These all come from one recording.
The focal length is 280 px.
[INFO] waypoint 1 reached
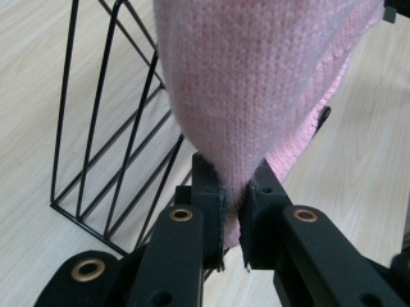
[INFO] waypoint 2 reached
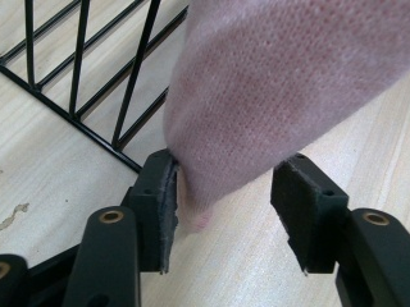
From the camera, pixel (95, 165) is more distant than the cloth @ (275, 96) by 10.8 cm.
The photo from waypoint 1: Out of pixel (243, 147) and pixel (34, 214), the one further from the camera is pixel (34, 214).
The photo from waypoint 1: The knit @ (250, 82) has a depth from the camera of 6.9 cm.
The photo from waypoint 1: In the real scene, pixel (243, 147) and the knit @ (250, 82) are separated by 2.1 cm, point to point.
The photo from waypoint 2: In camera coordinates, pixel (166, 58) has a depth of 19.9 cm.
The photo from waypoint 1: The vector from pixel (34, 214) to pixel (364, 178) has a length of 36.9 cm.
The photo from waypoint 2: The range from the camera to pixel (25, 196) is 15.3 cm.
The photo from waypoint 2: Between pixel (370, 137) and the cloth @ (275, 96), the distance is 18.4 cm.
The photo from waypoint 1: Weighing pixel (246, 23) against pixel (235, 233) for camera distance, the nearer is pixel (246, 23).
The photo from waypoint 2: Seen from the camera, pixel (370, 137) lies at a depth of 20.7 cm.
